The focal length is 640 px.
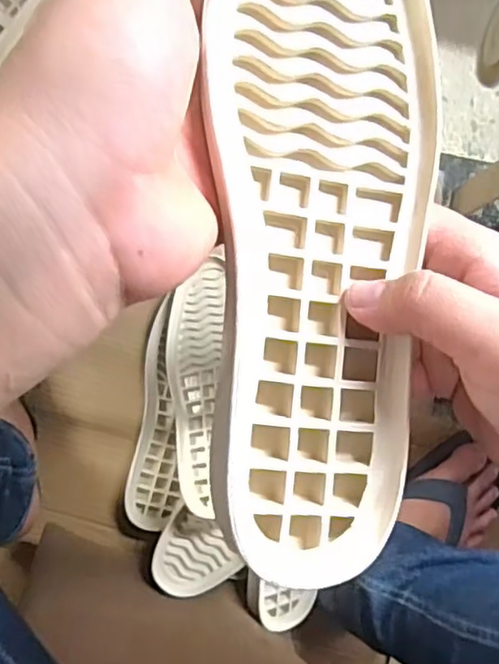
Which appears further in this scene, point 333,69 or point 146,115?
point 333,69

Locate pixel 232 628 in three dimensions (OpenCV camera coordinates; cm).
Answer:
(-1.6, 30.4, 66.0)

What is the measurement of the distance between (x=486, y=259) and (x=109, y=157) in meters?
0.156

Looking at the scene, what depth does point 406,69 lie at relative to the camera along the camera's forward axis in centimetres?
26.8

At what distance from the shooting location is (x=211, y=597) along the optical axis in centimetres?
68.5

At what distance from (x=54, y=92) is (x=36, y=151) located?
16 millimetres

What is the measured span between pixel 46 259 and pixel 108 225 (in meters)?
0.019

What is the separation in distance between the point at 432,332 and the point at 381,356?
0.117 ft

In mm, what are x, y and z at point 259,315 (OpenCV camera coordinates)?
(4, -6, 248)

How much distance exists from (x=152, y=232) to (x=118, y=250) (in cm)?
1.2

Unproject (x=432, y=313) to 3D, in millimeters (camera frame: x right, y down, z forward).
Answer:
(66, -7, 226)

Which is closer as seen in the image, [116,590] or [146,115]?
[146,115]

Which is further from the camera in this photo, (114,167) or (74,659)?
(74,659)

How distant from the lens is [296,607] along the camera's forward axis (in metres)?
0.706

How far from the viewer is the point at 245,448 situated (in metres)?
0.245

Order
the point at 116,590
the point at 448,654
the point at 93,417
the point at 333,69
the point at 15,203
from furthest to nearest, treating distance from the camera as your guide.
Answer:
the point at 93,417
the point at 116,590
the point at 448,654
the point at 333,69
the point at 15,203

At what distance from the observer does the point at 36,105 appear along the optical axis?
170 mm

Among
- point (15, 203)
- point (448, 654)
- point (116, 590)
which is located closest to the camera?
point (15, 203)

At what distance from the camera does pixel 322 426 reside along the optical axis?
255mm

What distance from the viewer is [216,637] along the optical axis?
0.652 meters

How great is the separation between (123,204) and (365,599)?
0.544m

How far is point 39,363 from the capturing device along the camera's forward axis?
0.198 meters

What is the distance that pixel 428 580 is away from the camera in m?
0.577
